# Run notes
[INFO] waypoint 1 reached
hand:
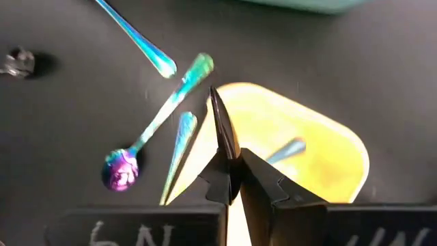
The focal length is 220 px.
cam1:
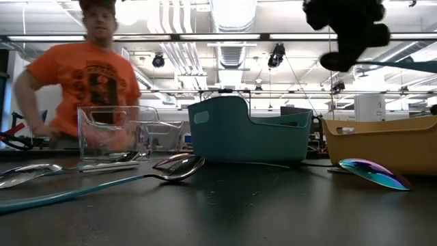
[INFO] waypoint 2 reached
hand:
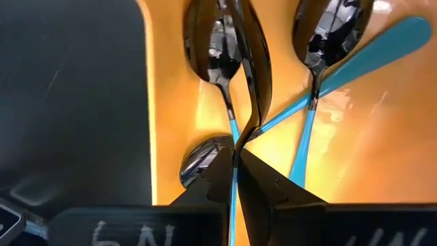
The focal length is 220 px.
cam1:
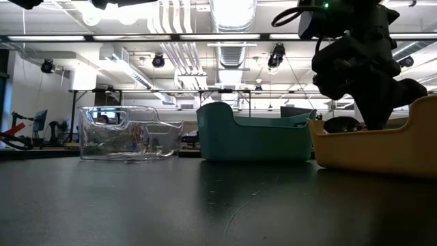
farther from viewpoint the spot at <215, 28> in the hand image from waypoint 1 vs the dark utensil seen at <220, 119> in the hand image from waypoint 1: spot at <215, 28> in the hand image from waypoint 1
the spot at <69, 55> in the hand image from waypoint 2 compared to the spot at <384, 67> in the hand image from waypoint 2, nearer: spot at <384, 67> in the hand image from waypoint 2
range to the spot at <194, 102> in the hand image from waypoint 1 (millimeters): 266
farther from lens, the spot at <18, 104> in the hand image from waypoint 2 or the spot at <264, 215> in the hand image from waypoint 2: spot at <18, 104> in the hand image from waypoint 2
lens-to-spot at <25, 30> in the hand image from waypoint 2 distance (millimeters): 171
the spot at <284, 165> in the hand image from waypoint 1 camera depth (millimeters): 264
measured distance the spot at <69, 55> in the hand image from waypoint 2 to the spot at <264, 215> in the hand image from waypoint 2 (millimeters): 187
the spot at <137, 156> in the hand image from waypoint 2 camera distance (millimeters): 211
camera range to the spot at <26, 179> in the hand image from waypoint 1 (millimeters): 294
